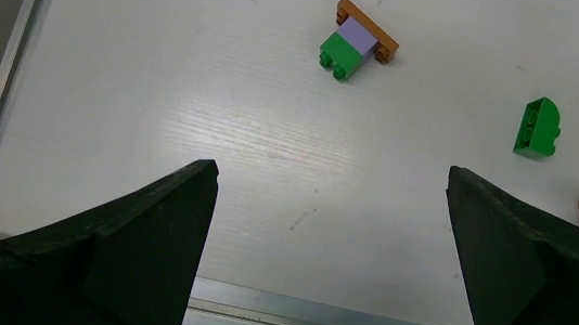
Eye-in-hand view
Q1. If the frame were rotated by one half-turn, where would the orange-brown lego @ [386, 49] sit relative to the green lego @ [538, 132], left or right?
A1. right

Q2. If the green lego @ [538, 132] and the purple lego @ [352, 33] were accidentally swapped, on which side of the purple lego @ [352, 33] would the green lego @ [538, 132] then be, left or right?
A2. left

